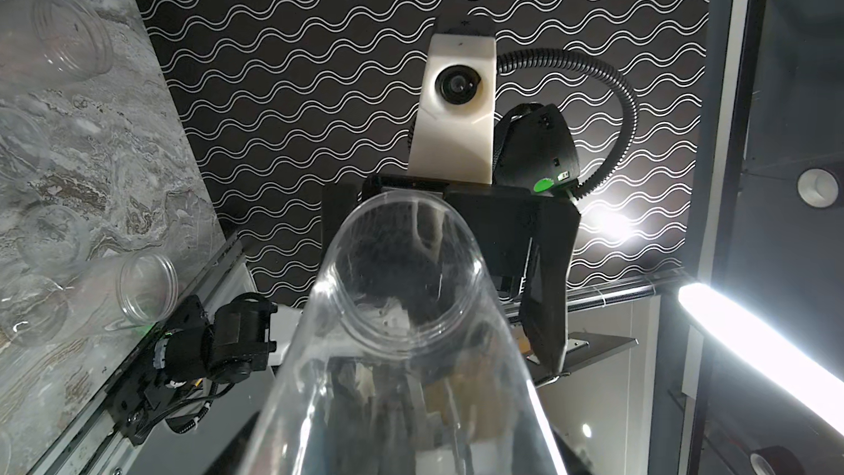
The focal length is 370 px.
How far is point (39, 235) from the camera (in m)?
0.365
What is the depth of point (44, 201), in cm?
37.6
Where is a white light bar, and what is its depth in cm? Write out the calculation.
Position in the image: (809, 400)
Edge pixels: (806, 407), (832, 373)
Span in pixels = √((832 − 806)² + (407 − 373)²) = 43 px
Actual span ≈ 5.5 cm
Depth = focal length × actual span / span in pixels = 370 × 5.5 / 43 = 47.3 cm
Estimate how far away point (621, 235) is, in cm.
76.2
